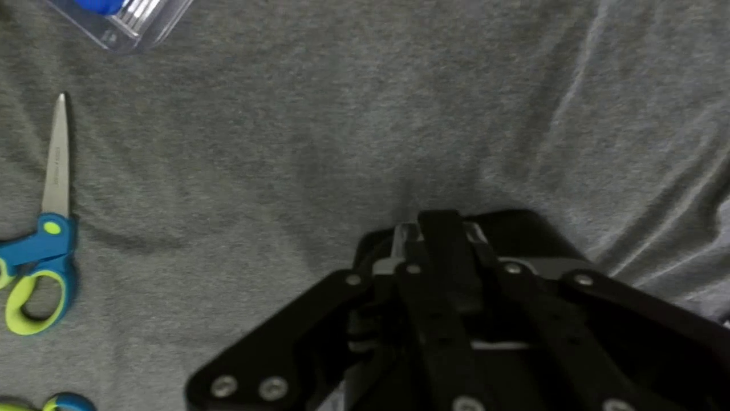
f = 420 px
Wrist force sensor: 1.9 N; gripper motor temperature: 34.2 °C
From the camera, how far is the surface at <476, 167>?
27 cm

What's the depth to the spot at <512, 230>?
25 cm

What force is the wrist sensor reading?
The wrist force sensor reads 1.9 N.

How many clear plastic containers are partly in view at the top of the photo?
There is one clear plastic container at the top.

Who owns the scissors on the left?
I can't tell from the photo who owns them.

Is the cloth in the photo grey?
Yes, the cloth is grey.

